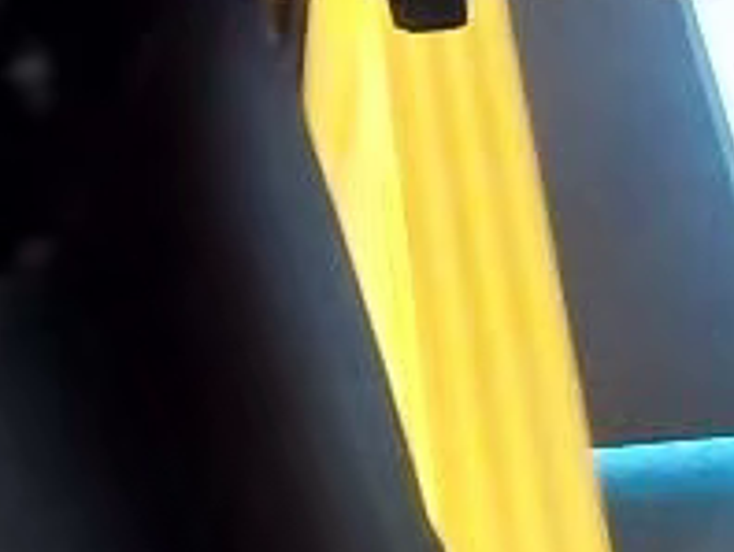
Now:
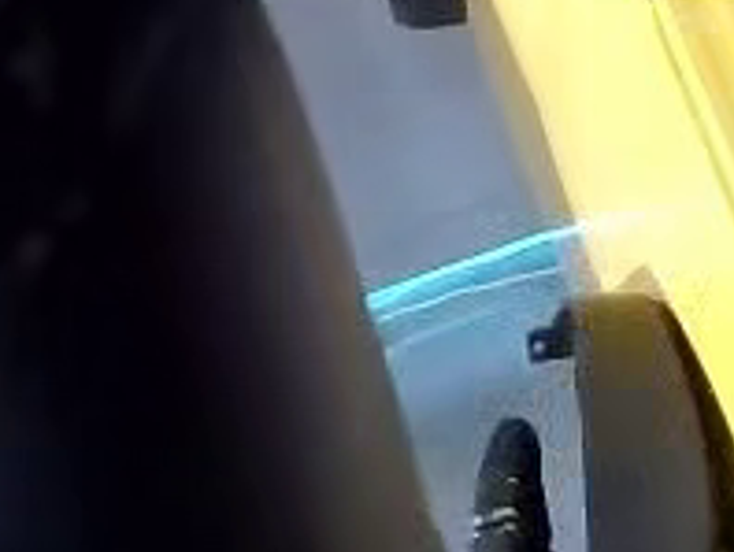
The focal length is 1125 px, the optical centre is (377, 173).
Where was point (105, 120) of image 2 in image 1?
on the gripper
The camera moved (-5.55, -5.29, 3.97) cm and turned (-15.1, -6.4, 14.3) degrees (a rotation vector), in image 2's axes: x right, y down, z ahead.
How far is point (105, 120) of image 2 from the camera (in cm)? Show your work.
Same point in image 1: it moves with the camera, so can't triangulate
Estimated depth ≈ 5.4 cm
